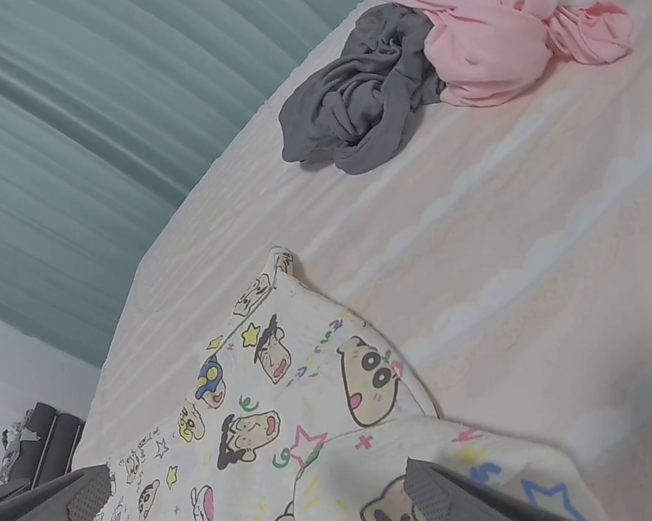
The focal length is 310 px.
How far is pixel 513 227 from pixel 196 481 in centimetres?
28.7

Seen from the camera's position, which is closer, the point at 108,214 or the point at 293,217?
the point at 293,217

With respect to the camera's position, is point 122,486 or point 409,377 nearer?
point 409,377

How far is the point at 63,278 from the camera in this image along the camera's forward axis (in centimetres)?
148.8

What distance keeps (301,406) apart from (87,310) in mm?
2169

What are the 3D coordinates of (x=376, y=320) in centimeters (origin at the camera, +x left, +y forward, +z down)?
(-3.2, 19.4, 3.6)

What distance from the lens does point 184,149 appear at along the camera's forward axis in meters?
1.35

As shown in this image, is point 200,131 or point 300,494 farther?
point 200,131

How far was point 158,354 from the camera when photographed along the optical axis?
0.43 meters

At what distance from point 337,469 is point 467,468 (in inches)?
2.38

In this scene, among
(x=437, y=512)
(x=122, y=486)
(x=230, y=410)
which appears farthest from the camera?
(x=122, y=486)

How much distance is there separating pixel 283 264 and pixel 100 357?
2444mm

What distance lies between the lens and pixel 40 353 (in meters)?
1.57

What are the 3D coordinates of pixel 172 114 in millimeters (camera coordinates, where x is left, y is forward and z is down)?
(646, 1246, -683)

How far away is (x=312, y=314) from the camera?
0.698 ft

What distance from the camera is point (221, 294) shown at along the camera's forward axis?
1.241 feet

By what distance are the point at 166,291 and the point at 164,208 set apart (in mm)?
1058

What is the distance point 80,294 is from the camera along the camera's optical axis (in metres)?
1.58

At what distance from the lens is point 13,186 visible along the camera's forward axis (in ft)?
3.70

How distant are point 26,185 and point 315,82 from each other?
1748 millimetres

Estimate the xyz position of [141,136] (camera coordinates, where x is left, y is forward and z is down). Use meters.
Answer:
(0.815, 1.254, -0.609)

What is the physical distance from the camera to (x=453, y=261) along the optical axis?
180mm

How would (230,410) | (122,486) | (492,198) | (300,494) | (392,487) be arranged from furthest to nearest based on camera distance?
(122,486), (230,410), (492,198), (300,494), (392,487)
